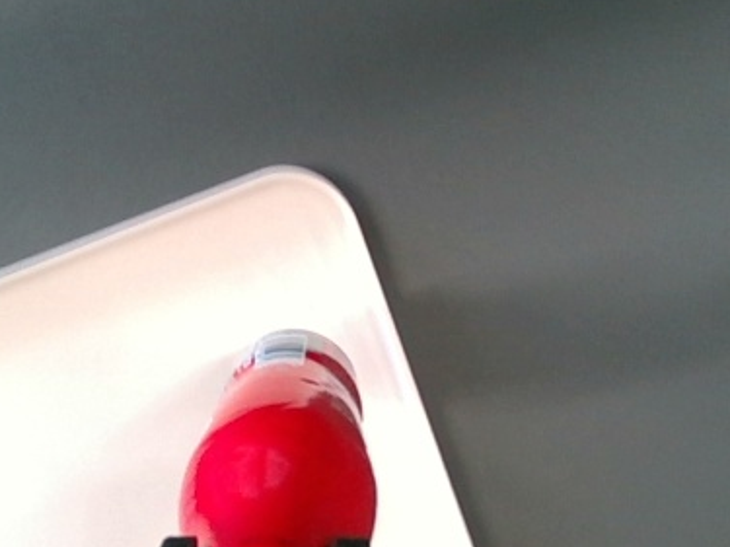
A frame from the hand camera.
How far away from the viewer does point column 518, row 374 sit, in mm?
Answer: Around 350 millimetres.
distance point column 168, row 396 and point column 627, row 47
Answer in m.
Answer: Looks like 0.257 metres.
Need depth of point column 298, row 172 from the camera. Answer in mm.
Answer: Roughly 338 millimetres.
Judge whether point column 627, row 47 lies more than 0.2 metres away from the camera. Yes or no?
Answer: yes
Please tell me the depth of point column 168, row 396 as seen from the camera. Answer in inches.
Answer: It's roughly 13.8 inches from the lens.
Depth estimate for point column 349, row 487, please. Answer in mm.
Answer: That's 168 millimetres.
